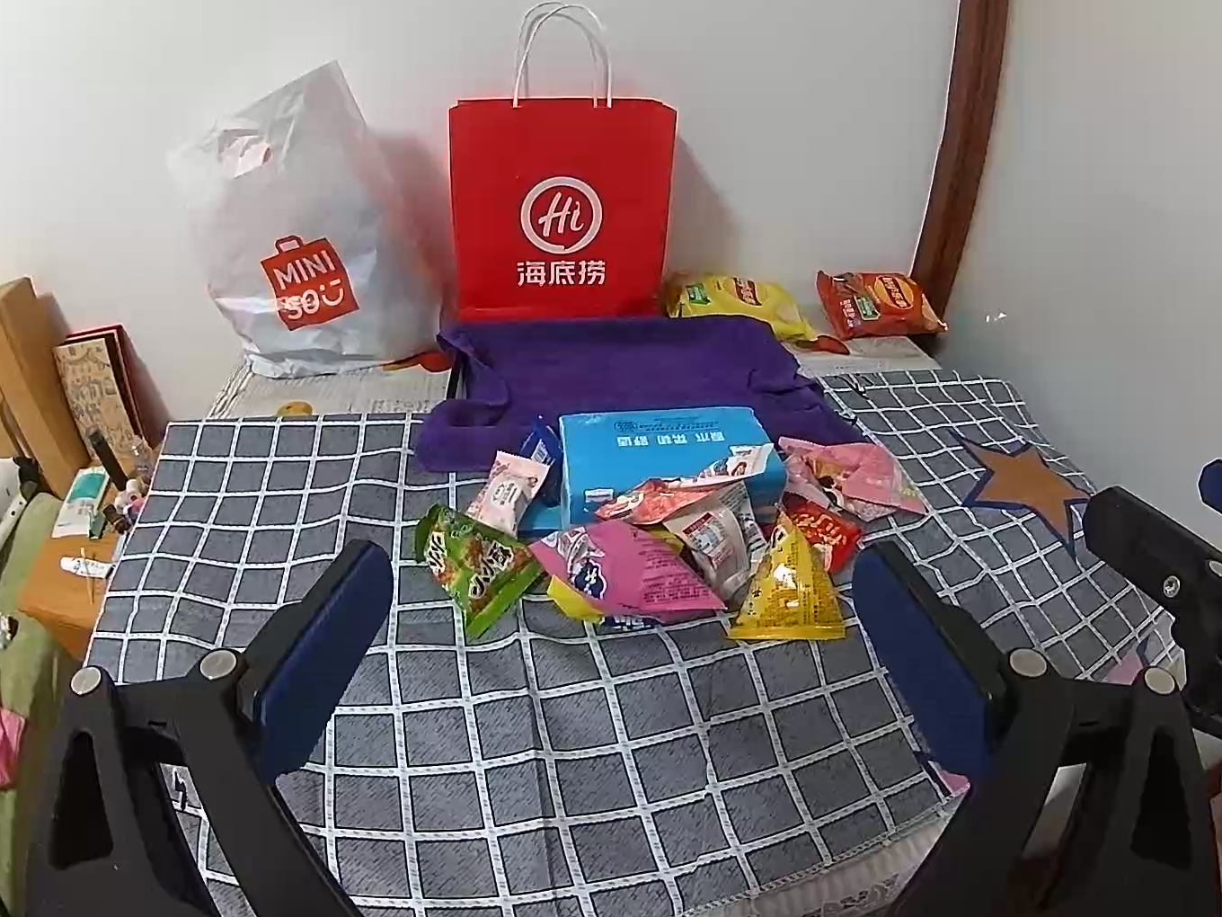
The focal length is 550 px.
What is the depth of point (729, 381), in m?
0.572
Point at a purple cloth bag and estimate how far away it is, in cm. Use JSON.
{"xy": [624, 365], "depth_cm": 59.1}
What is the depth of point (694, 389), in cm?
56.1
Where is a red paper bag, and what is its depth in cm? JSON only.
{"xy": [562, 212], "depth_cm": 55.3}
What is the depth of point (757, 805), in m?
0.223
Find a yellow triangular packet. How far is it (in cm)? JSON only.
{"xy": [786, 585], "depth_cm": 31.1}
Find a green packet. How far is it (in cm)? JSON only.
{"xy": [476, 563], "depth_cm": 31.6}
